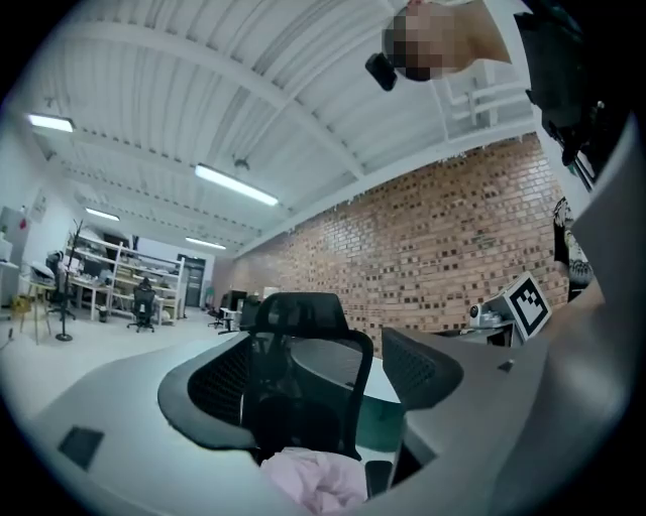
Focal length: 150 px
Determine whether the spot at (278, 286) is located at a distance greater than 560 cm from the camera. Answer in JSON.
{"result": false}
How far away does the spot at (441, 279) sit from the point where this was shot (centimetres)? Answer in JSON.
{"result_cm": 108}
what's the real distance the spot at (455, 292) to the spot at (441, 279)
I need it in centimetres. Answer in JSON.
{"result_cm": 16}
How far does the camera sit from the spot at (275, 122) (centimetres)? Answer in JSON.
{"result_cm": 135}
